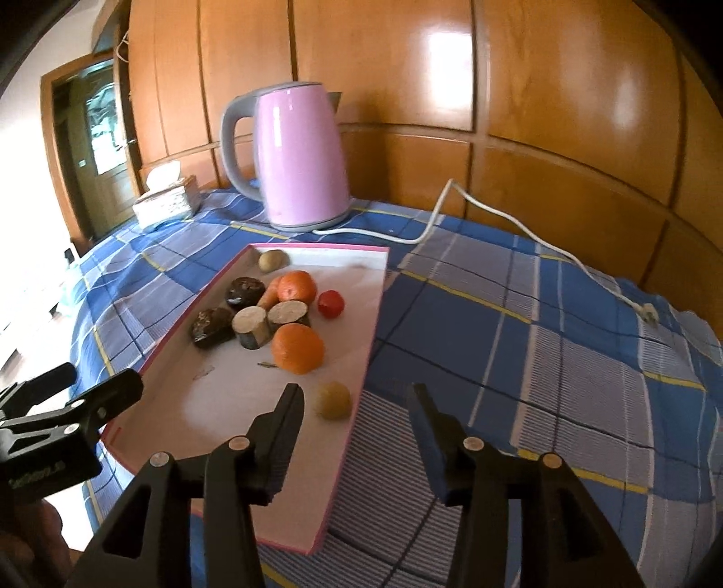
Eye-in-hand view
**Going by the picture, should the pink-edged tray near [202, 399] be shifted left or right to make it less off-centre?**
right

**Suppose the picture is shown in a mirror. Does the pink-edged tray near [202, 399] then appear on the right?**
yes

